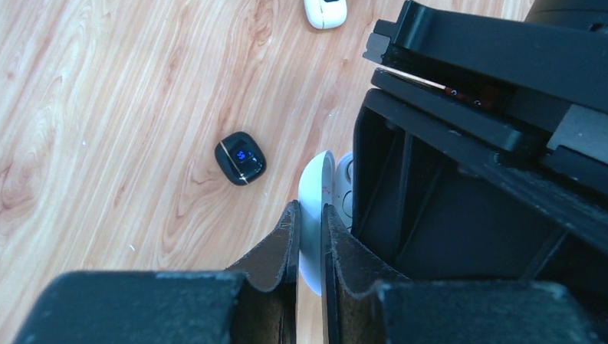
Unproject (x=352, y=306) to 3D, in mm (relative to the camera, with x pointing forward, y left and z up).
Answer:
(51, -7, -21)

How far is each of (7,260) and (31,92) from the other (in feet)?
0.591

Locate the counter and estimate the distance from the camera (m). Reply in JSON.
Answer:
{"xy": [100, 99], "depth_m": 0.370}

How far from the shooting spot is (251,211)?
35.5cm

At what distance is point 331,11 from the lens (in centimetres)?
35.7

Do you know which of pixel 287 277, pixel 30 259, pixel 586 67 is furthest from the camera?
pixel 30 259

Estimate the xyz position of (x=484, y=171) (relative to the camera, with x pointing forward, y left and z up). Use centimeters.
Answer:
(6.9, -3.9, 0.0)

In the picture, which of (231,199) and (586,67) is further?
(231,199)

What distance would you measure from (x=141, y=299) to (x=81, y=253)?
391 millimetres

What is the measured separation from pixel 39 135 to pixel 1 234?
108 millimetres

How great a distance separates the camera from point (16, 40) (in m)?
0.378

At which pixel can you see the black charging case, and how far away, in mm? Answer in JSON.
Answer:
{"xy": [240, 158], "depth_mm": 340}

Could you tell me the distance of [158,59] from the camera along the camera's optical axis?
37.5 centimetres

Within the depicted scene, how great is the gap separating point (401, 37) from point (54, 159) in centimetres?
40.6

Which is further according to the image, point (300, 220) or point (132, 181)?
point (132, 181)

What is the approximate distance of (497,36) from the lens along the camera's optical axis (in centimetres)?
6.6

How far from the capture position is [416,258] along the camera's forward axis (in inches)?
4.05

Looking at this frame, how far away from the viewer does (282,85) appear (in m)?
0.371

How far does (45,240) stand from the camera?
353 mm
